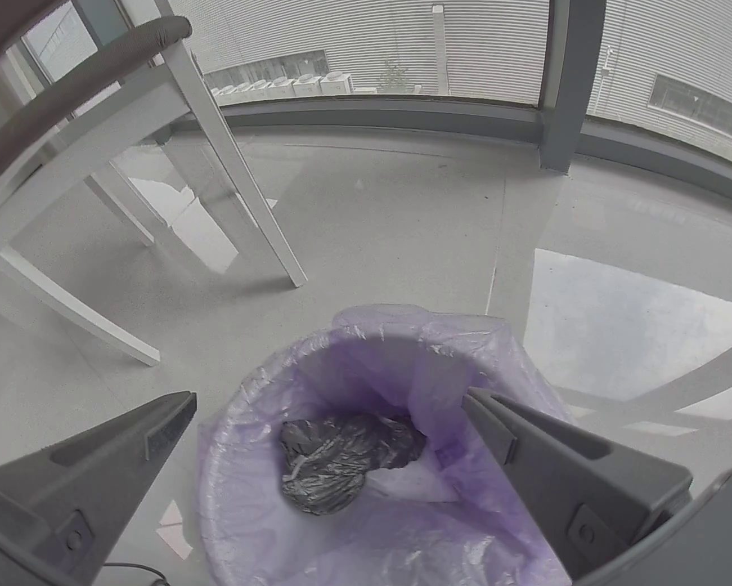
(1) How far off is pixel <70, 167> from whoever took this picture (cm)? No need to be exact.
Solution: approx. 19 centimeters
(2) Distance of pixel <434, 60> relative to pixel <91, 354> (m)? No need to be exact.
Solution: approx. 1.08 meters
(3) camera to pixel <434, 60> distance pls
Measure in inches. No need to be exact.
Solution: approx. 23 inches
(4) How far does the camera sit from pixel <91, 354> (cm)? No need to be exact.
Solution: approx. 50 centimeters
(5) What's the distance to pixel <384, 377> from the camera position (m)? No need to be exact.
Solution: approx. 0.22 meters
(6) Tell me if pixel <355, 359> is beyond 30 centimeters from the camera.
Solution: nope
